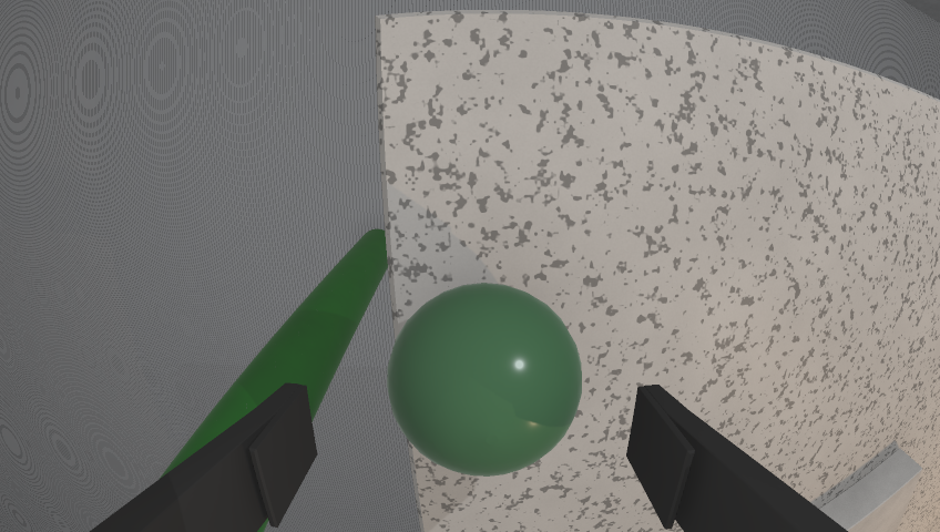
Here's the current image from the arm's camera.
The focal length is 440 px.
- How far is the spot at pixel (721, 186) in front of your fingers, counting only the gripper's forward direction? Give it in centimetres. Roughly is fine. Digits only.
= 4
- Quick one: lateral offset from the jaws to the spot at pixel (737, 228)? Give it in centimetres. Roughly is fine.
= right by 10
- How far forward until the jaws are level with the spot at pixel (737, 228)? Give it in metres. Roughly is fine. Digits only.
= 0.05
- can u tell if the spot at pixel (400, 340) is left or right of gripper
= left
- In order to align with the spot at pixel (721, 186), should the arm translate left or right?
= right
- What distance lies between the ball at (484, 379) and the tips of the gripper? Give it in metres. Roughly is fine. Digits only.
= 0.02
